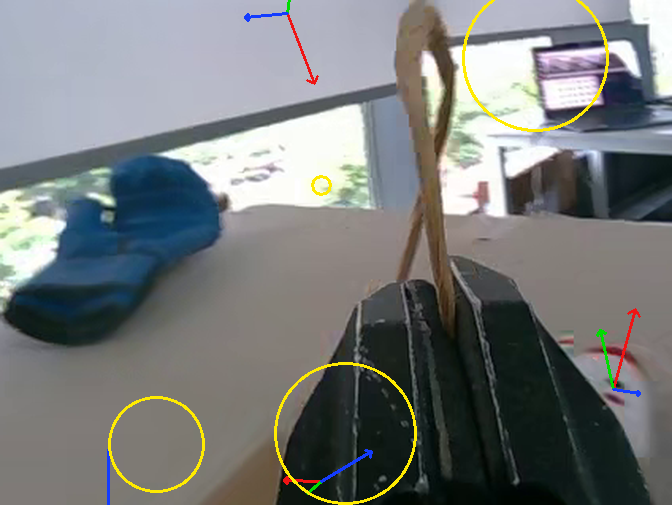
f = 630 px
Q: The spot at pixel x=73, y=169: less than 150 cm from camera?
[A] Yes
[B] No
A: [A]
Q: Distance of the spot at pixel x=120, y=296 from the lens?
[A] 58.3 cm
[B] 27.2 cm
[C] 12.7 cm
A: [A]
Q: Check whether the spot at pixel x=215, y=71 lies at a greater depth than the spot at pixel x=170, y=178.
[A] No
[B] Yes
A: [B]
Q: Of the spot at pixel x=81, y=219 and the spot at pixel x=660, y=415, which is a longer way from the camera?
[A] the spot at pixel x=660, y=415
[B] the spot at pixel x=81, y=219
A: [B]
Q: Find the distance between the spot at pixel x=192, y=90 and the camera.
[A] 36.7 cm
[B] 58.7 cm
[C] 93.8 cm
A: [C]
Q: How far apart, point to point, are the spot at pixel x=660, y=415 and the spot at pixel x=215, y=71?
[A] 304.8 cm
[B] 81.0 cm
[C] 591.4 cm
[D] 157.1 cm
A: [B]
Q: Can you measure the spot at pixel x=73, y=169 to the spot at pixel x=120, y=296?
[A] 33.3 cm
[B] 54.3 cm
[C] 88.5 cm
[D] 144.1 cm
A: [A]
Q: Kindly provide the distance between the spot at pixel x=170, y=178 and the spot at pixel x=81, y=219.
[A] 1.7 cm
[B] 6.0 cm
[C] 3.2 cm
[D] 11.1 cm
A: [D]
